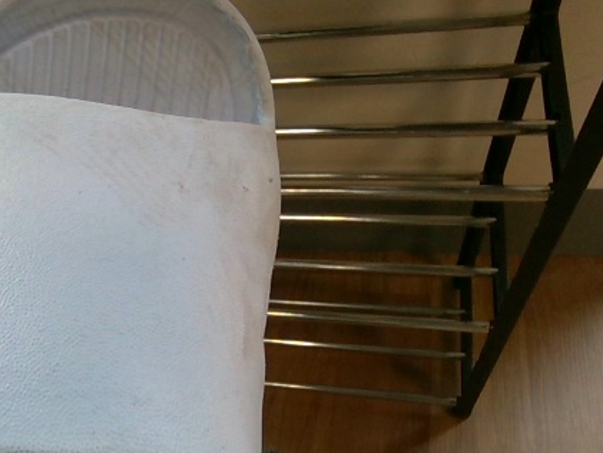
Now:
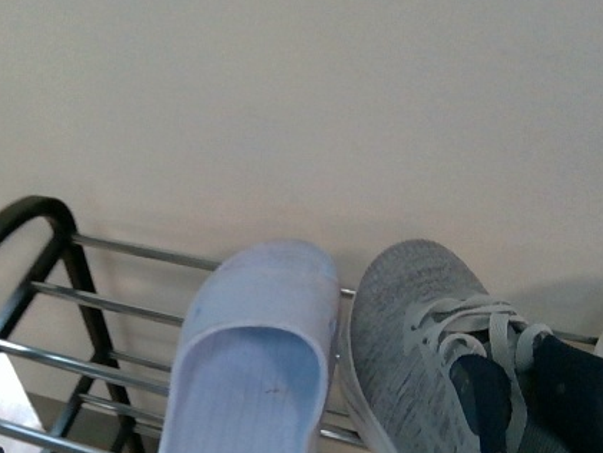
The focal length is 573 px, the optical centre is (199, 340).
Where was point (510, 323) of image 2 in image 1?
out of view
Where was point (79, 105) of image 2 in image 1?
out of view
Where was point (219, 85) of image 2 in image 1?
out of view
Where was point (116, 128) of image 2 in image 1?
out of view
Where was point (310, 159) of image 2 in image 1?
out of view
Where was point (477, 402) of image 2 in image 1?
out of view
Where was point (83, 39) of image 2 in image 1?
out of view
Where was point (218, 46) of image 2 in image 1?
out of view
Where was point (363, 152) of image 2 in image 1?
out of view
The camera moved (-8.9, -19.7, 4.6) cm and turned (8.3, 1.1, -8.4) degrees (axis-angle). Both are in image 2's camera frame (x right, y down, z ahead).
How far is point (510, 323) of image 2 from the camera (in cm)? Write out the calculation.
Same point in image 1: out of view, so can't triangulate
Depth ≈ 25.1 cm
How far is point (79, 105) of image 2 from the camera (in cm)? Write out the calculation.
Same point in image 1: out of view, so can't triangulate
Depth ≈ 38.9 cm
